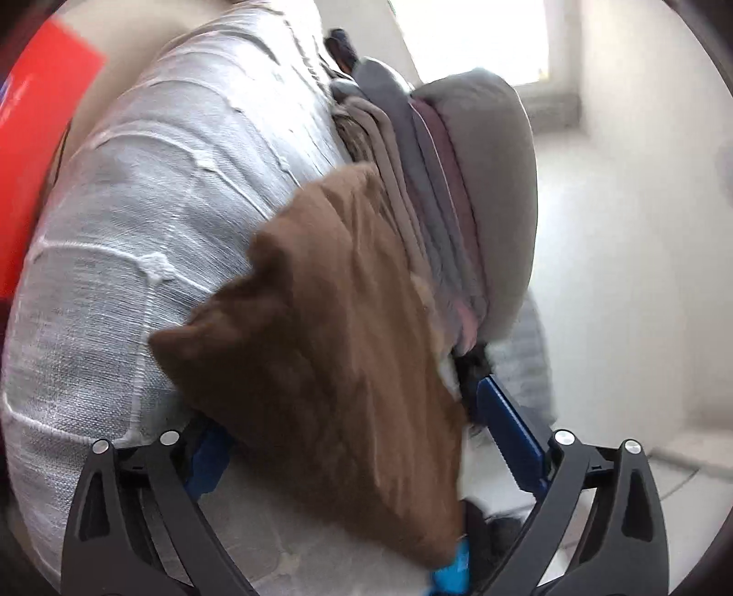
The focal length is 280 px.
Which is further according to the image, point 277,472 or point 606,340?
point 606,340

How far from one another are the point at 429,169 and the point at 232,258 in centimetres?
59.3

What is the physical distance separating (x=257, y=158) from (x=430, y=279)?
675 mm

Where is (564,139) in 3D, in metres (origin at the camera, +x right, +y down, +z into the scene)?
(2.115, -1.718, 2.074)

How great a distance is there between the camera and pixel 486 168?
0.566 metres

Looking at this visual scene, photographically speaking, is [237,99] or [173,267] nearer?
[173,267]

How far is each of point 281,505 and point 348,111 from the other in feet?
2.148

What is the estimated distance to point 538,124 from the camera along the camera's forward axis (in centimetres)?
212.2

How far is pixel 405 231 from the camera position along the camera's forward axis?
68.5cm

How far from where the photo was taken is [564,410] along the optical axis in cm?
158.6

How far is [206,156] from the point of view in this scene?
0.126 meters

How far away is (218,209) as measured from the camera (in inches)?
5.41

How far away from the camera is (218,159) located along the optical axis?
0.136m

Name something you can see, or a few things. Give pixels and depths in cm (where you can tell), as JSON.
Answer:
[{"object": "folded brown garment", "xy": [330, 330]}, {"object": "grey-white quilted bed cover", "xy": [138, 206], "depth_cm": 8.7}]

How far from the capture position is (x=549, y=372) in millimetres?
1705

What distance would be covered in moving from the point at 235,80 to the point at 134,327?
0.687 ft

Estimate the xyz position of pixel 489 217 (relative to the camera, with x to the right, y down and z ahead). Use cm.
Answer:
(32.1, -21.3, 65.9)
